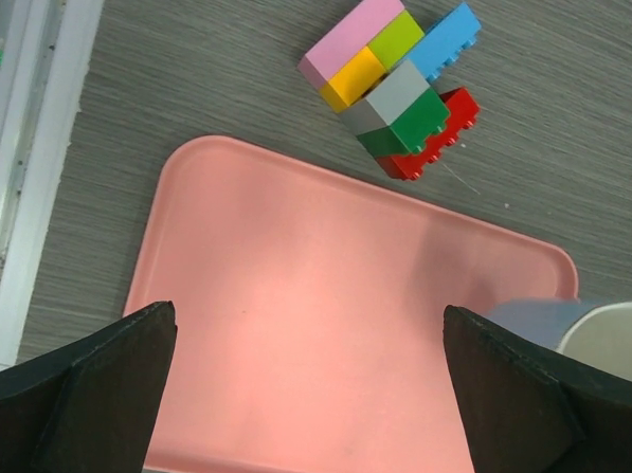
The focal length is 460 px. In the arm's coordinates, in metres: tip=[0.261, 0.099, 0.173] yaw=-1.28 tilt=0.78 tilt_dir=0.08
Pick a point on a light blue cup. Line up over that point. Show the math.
Light blue cup: at (625, 338)
Spot straight below the gripper: (264, 257)
Error right in the picture ≈ 0.174 m
Error up in the picture ≈ -0.033 m
Picture right, in the arm's axes = (cos(yaw), sin(yaw)) = (cos(-1.28), sin(-1.28)) = (0.287, -0.958)
Picture up, in the arm's axes = (-sin(yaw), cos(yaw)) = (0.958, 0.287)
Move = error right × picture right + error up × picture up = 0.174 × (0.287, -0.958) + (-0.033) × (0.958, 0.287) = (0.018, -0.176) m
New position = tip + move = (0.261, 0.099) + (0.018, -0.176) = (0.279, -0.077) m
Distance to move = √(0.018² + (-0.176)²) = 0.177 m
Lined up before moving (within 0.02 m)? 0.177 ≥ 0.02, so no
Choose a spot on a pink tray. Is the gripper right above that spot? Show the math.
Pink tray: at (310, 267)
Spot straight below the gripper: (264, 257)
Error right in the picture ≈ 0.032 m
Error up in the picture ≈ -0.008 m
Picture right, in the arm's axes = (cos(yaw), sin(yaw)) = (cos(-1.28), sin(-1.28)) = (0.287, -0.958)
Picture up, in the arm's axes = (-sin(yaw), cos(yaw)) = (0.958, 0.287)
Move = error right × picture right + error up × picture up = 0.032 × (0.287, -0.958) + (-0.008) × (0.958, 0.287) = (0.002, -0.033) m
New position = tip + move = (0.261, 0.099) + (0.002, -0.033) = (0.263, 0.066) m
Distance to move = √(0.002² + (-0.033)²) = 0.033 m
Lined up (within 0.02 m)? 0.033 ≥ 0.02, so no
